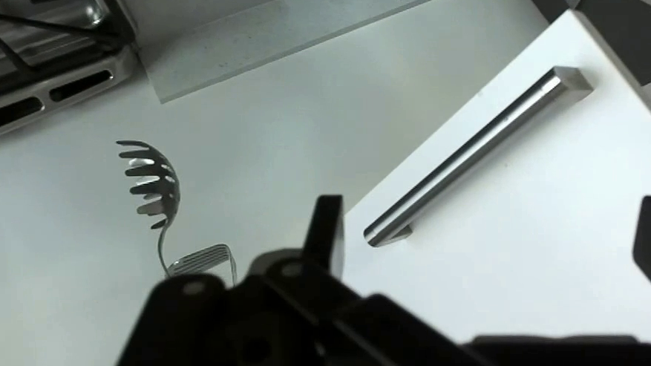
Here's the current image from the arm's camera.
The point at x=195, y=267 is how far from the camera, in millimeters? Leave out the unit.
768
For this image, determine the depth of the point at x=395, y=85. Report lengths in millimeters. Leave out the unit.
905
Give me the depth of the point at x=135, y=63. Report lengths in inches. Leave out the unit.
34.7
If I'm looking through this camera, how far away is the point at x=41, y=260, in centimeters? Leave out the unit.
81.6
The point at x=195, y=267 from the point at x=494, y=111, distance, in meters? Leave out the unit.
0.553
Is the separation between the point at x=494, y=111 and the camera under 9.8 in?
no
